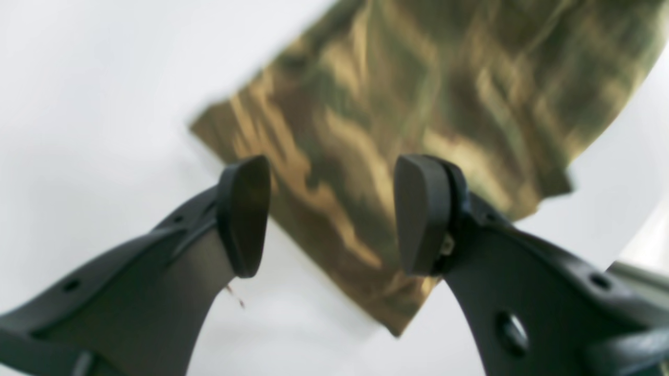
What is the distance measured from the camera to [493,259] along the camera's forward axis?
0.070 metres

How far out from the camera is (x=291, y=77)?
19.1 cm

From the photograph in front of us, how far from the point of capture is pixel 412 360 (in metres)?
0.215

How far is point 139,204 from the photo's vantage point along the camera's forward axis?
0.625 feet

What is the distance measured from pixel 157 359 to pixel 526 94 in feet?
0.879

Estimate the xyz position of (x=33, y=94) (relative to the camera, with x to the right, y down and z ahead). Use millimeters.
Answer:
(-197, -62, 178)

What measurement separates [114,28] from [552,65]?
31.1cm

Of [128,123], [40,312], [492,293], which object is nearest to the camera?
[40,312]

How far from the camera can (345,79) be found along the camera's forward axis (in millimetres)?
195

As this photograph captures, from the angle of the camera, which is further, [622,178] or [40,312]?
[622,178]

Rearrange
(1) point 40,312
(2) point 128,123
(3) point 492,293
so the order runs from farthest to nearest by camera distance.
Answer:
1. (2) point 128,123
2. (3) point 492,293
3. (1) point 40,312

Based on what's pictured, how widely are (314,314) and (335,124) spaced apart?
5.38 inches

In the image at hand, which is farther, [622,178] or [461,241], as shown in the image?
[622,178]

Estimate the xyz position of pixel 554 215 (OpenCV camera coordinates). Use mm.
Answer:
(173, 20, 228)

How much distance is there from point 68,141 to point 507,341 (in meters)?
0.255

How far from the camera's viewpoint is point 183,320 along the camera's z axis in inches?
2.79

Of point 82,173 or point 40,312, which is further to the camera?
point 82,173

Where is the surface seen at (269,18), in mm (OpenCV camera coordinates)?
(-46, -114, 186)

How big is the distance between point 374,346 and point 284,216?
0.387ft

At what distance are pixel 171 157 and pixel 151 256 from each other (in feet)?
0.496

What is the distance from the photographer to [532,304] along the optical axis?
0.196ft

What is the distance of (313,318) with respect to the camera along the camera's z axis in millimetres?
207

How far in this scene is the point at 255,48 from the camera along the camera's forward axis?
187 mm
